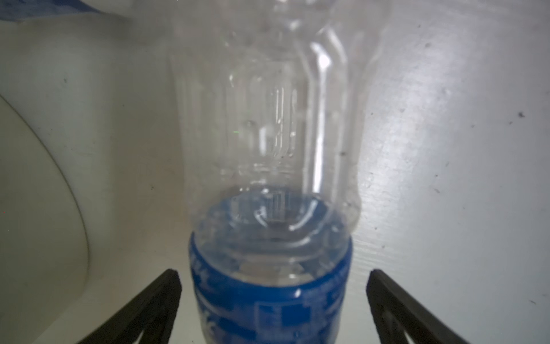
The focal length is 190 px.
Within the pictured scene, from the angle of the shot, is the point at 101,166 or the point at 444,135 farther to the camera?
the point at 101,166

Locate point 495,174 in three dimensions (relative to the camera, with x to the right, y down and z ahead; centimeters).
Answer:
(10.9, 0.1, 9.5)

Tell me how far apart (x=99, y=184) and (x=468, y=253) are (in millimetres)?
223

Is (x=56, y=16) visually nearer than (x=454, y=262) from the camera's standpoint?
Yes

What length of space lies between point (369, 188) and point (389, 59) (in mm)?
58

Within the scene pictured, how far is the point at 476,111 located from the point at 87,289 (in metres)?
0.275

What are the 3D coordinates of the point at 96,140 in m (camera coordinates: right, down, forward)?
(-0.102, -0.016, 0.110)

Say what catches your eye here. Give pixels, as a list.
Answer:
- bottle [268, 142]

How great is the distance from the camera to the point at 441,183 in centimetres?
9.9

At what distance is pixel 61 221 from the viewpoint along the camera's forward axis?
0.406 feet

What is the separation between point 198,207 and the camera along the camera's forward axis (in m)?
0.116

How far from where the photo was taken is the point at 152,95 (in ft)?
0.324

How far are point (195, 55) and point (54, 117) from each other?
9.1cm

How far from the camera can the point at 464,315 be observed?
124mm

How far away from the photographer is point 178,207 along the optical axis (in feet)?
0.392

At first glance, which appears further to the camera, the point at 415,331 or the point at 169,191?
the point at 169,191

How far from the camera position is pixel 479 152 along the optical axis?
0.092m

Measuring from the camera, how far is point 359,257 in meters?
0.118
